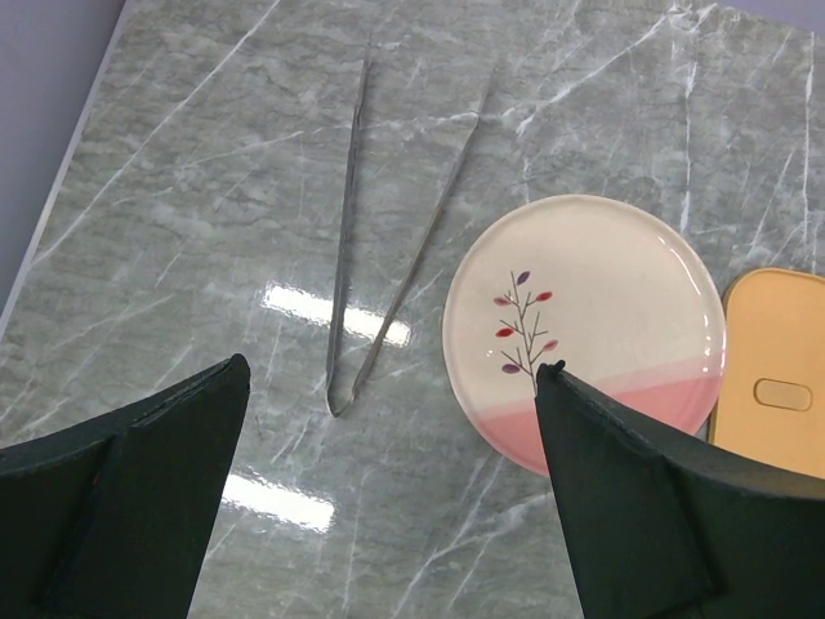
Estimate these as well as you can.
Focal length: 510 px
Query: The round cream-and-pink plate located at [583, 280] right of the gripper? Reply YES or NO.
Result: YES.
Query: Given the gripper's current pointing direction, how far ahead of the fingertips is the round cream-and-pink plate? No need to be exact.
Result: 177 mm.
